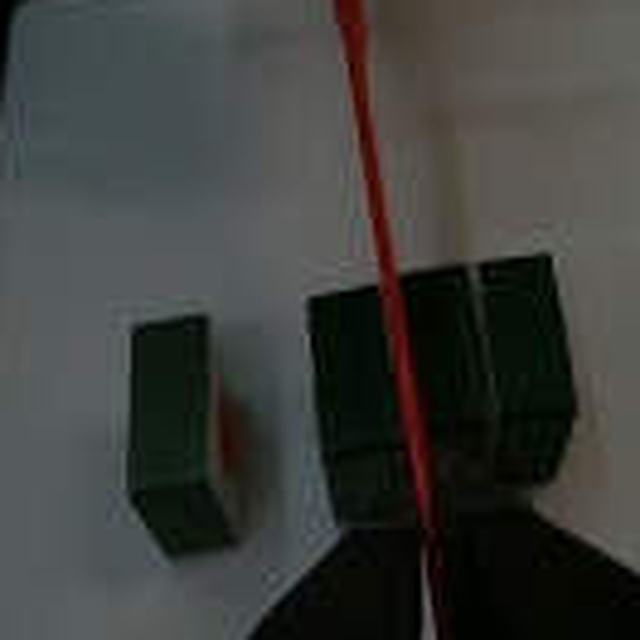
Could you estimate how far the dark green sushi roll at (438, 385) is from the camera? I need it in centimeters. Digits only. 18.1
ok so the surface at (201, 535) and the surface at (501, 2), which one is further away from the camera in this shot surface at (501, 2)
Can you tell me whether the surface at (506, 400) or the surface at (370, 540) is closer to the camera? surface at (370, 540)
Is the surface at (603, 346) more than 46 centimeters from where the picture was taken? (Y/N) N
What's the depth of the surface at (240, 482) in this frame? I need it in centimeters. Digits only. 21.4
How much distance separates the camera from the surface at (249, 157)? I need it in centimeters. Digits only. 26.5
